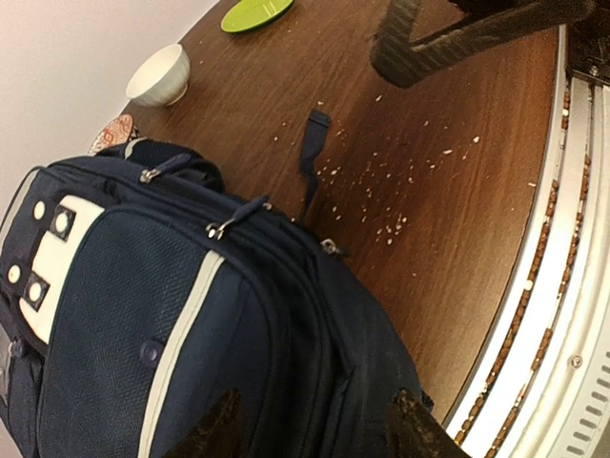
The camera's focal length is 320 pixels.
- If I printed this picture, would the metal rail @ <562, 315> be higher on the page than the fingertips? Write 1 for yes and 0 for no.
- 1.
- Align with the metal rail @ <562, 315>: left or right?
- To bring the tool in line with the metal rail @ <562, 315>, nudge it right.
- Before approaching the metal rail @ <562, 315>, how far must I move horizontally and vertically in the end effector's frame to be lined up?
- Aligning the claw with the metal rail @ <562, 315> in the end effector's frame takes 194 mm to the right and 48 mm down.
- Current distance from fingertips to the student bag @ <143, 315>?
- Measured at the fingertips, my distance to the student bag @ <143, 315> is 119 mm.
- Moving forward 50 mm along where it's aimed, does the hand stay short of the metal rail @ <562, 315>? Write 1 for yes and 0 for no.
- 1
